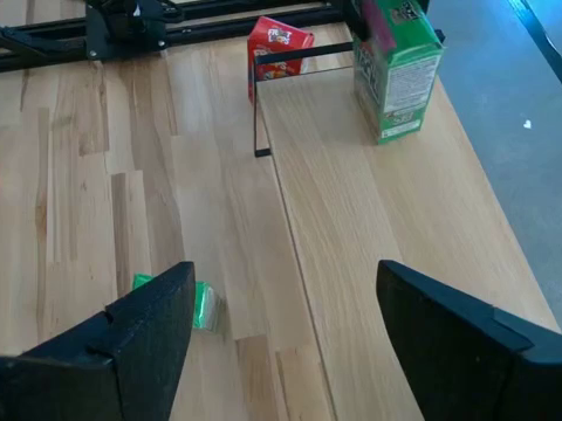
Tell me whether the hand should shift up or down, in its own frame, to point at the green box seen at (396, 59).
The gripper should go up.
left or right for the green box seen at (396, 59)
Easy: right.
